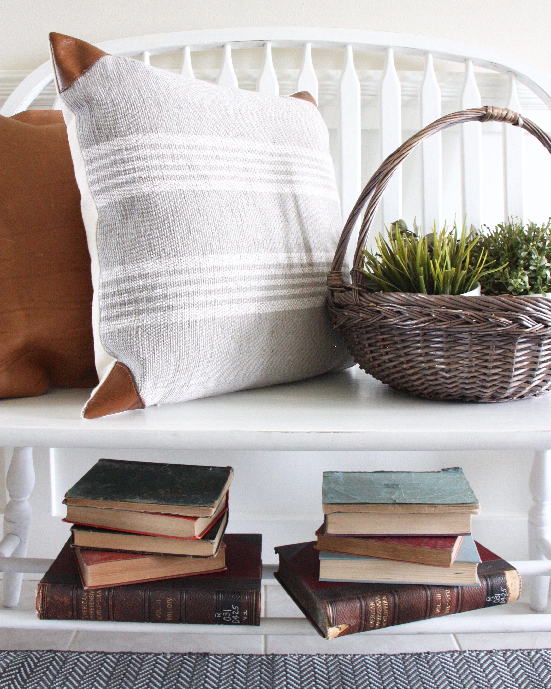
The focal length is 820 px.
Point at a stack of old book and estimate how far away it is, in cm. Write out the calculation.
Position in the image: (393, 554)
Endpoints: (280, 566), (511, 566)
Span in the image = 511 − 280 = 231 px
True span ≈ 26.8 cm
Depth = focal length × true span ÷ span in the image = 820 × 26.8 ÷ 231 = 95.1 cm
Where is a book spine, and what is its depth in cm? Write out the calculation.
Position in the image: (150, 605)
Endpoints: (36, 601), (259, 607)
Span in the image = √((259 − 36)² + (607 − 601)²) = 223 px
True span ≈ 25.5 cm
Depth = focal length × true span ÷ span in the image = 820 × 25.5 ÷ 223 = 93.8 cm
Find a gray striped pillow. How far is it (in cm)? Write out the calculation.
Position in the image: (199, 229)
Endpoints: (144, 64), (246, 386)
Span in the image = √((246 − 144)² + (386 − 64)²) = 338 px
True span ≈ 37.0 cm
Depth = focal length × true span ÷ span in the image = 820 × 37.0 ÷ 338 = 89.8 cm
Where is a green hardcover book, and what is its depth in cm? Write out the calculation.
Position in the image: (151, 487)
Endpoints: (70, 488), (227, 488)
Span in the image = 227 − 70 = 157 px
True span ≈ 18.7 cm
Depth = focal length × true span ÷ span in the image = 820 × 18.7 ÷ 157 = 97.7 cm
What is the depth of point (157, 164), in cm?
88.9
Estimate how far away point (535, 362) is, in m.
0.89
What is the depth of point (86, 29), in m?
1.36
